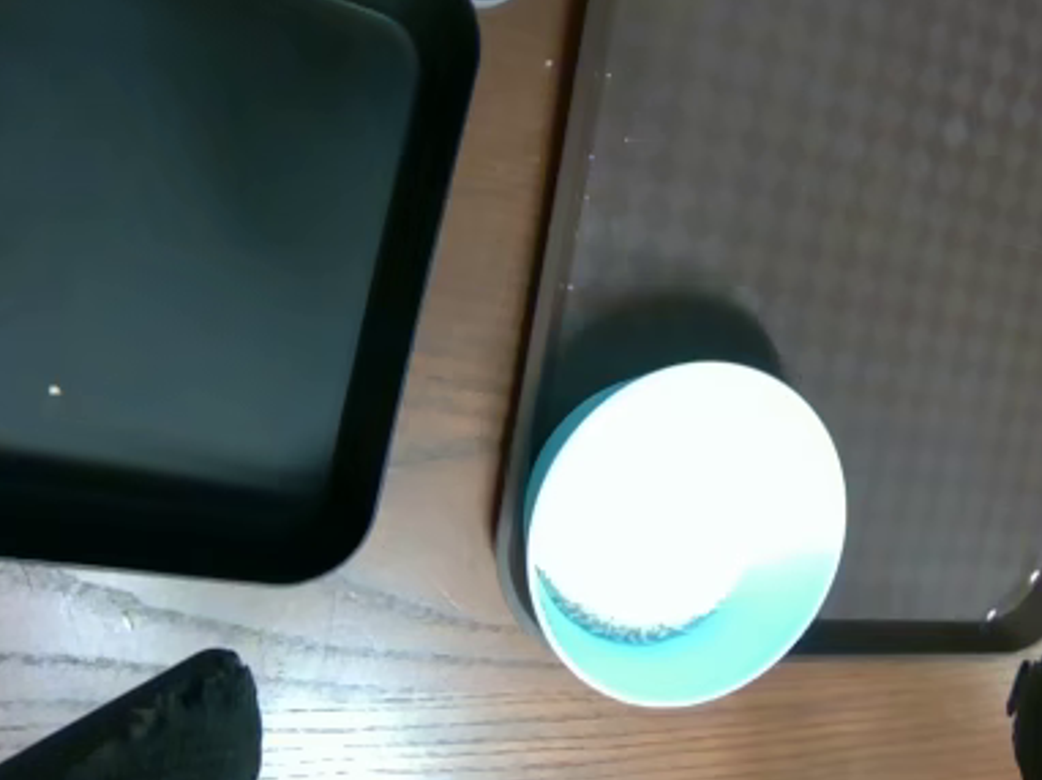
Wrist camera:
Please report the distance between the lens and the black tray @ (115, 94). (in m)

0.253 m or so.

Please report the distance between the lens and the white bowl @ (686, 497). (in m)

0.333 m or so.

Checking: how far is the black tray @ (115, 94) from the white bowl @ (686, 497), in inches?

About 8.9 in.

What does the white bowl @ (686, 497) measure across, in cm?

About 11.5 cm across.

